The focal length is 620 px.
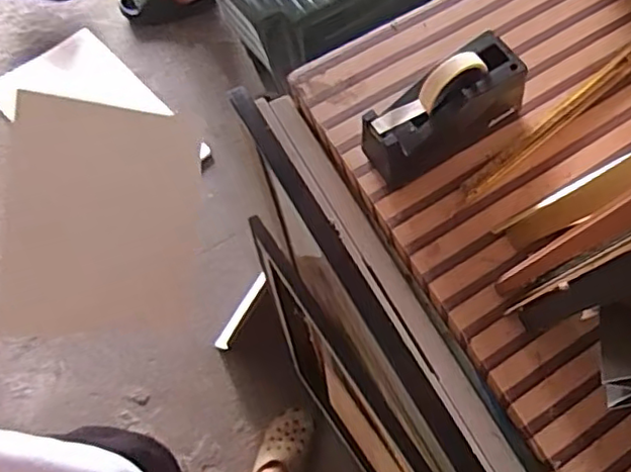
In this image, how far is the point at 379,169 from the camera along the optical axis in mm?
771

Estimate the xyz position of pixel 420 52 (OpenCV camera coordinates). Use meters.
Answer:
(0.145, -0.253, 0.836)

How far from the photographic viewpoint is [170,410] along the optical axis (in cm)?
150.2

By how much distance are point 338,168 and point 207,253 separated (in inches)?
34.64

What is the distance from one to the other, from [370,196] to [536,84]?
0.268m

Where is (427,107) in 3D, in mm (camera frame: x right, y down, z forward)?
(129, -148, 697)

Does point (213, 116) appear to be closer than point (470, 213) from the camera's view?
No

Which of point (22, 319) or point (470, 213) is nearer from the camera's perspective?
point (470, 213)

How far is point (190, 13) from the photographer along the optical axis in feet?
6.313

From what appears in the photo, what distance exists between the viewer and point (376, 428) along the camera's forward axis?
108.2cm

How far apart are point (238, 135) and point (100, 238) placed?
43.9 centimetres

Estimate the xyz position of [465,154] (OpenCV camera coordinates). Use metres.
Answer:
(0.190, -0.104, 0.757)

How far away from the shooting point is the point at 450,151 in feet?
2.498

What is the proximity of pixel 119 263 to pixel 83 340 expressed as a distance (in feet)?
0.644

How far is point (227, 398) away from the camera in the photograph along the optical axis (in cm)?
148.6

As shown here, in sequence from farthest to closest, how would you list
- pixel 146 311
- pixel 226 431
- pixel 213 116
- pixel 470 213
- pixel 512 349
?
pixel 213 116 → pixel 146 311 → pixel 226 431 → pixel 470 213 → pixel 512 349

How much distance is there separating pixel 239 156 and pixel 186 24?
1.597ft

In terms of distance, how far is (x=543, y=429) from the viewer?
62.7cm

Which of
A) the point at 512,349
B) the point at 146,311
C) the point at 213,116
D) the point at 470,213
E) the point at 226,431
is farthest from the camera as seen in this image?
the point at 213,116

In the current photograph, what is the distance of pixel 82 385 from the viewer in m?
1.564

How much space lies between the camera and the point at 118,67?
76.59 inches

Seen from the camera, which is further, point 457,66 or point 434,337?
point 434,337

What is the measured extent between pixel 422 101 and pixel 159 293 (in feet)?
3.587
